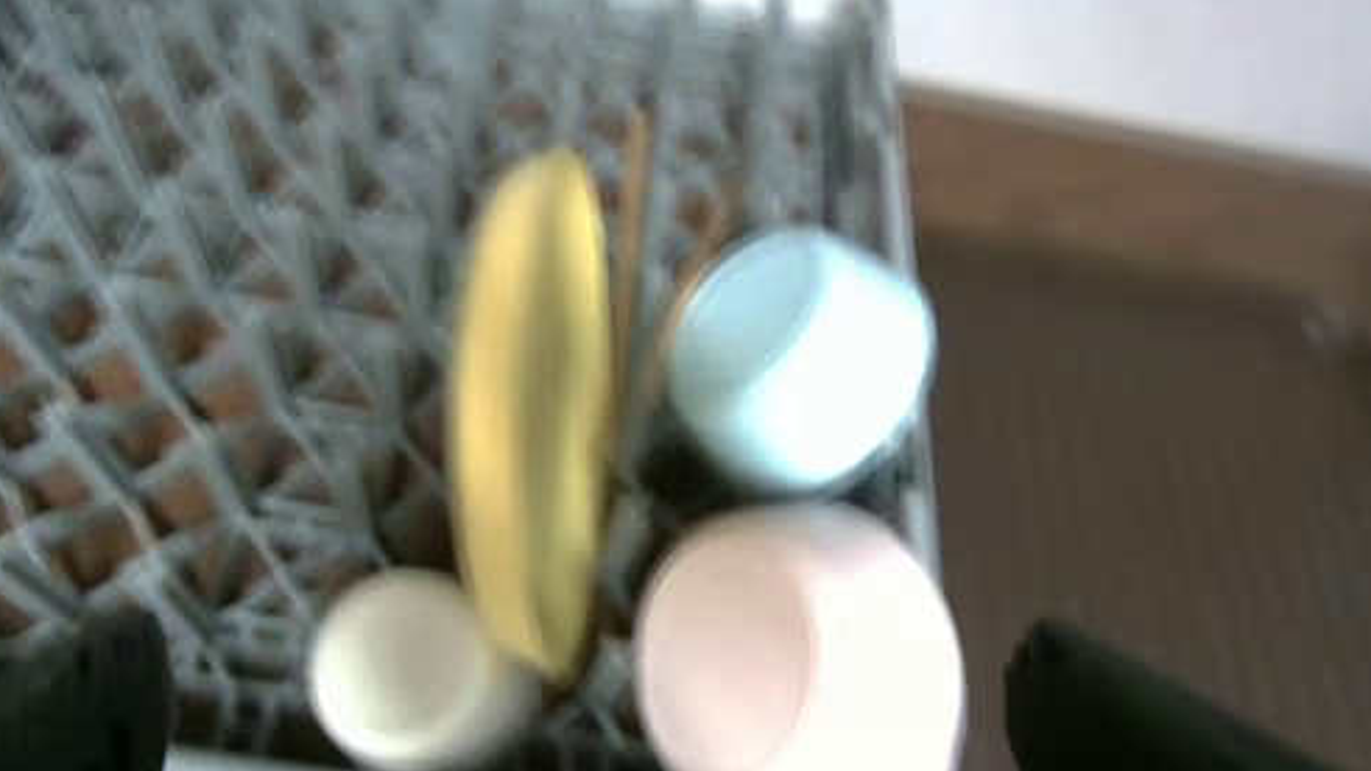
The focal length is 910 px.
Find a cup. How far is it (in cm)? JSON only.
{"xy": [799, 361], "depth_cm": 34.9}
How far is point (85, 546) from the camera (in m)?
0.379
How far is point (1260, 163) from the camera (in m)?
0.623
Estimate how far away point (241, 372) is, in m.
0.425
